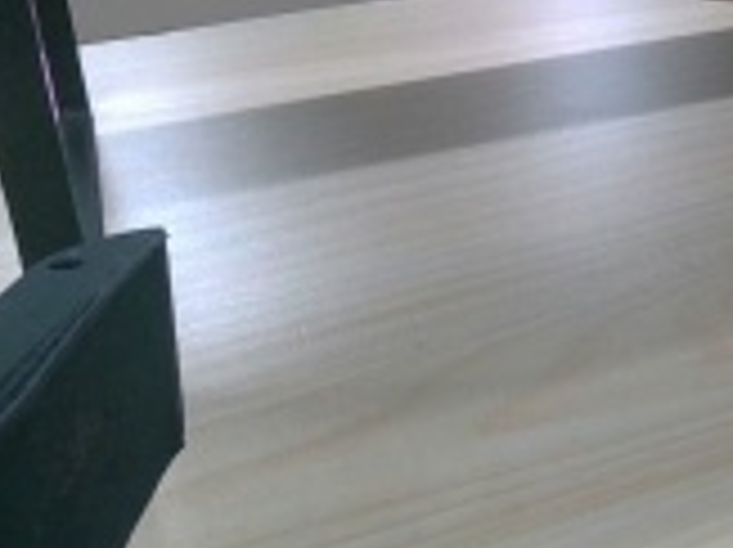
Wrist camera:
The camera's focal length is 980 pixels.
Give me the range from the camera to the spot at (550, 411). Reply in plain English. I'd say 7.0 inches.
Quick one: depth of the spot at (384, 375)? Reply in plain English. I'd estimate 7.6 inches.
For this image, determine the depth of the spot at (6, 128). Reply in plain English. It's about 6.4 inches away.
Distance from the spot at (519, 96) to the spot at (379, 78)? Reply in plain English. 2.1 inches or so.
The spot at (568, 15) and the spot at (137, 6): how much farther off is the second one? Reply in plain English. Estimated 37.0 inches.
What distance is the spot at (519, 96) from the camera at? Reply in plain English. Somewhere near 12.7 inches.
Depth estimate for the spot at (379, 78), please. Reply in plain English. Depth: 13.7 inches.
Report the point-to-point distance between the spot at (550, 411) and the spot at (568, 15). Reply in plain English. I get 10.8 inches.
